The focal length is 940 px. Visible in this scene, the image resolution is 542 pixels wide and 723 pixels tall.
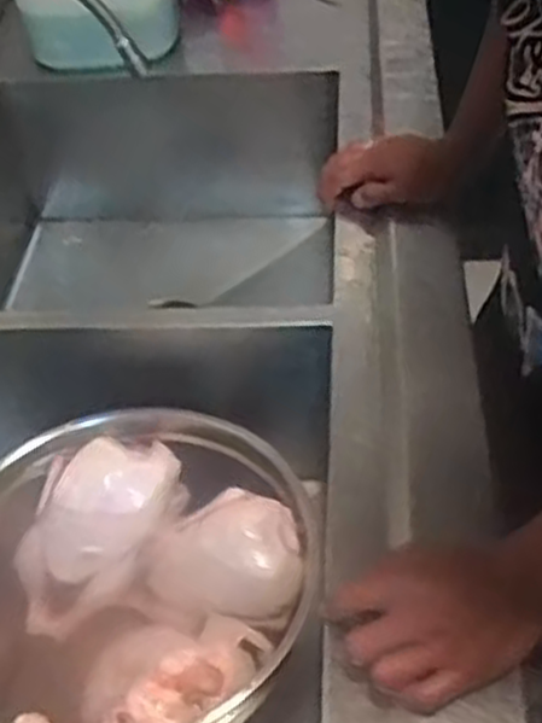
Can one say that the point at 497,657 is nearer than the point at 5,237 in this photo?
Yes

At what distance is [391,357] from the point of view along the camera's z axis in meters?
0.815

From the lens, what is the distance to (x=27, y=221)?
1.379m

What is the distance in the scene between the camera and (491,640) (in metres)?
0.555

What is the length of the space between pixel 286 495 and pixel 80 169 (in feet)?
2.345

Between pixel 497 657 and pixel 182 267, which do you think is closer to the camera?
pixel 497 657

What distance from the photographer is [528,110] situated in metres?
0.575

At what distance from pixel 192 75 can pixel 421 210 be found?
428mm

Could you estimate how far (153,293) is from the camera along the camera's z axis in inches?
48.46

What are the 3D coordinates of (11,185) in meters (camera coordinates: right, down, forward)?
(-0.367, -0.249, 1.335)

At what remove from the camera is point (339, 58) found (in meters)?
1.211

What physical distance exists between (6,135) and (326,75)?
1.439ft

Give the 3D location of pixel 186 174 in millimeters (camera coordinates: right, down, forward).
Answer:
(-121, -267, 1350)

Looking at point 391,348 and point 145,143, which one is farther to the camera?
point 145,143

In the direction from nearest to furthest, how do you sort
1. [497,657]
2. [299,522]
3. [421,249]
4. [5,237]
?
[497,657]
[299,522]
[421,249]
[5,237]

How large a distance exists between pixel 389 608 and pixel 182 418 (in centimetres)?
32.4

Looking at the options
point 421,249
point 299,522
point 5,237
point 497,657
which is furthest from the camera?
point 5,237

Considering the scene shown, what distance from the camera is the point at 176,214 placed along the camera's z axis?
1394 mm

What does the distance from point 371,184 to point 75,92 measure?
488 mm

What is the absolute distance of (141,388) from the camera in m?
0.972

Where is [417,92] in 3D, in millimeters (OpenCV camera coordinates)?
(172, -316, 1113)

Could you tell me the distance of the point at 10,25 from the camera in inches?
48.13

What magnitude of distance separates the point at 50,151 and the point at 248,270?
1.060ft
